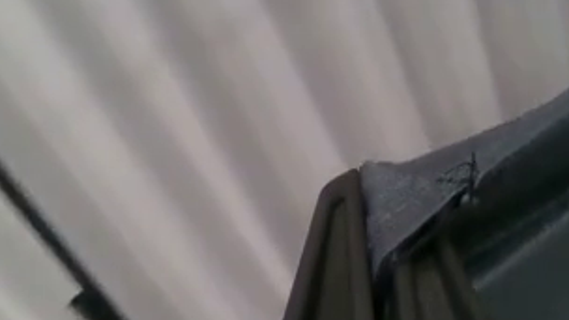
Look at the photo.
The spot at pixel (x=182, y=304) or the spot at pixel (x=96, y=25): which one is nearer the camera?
the spot at pixel (x=96, y=25)

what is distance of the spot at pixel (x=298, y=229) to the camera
1.50 m

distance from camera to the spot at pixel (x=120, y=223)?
1.44 m

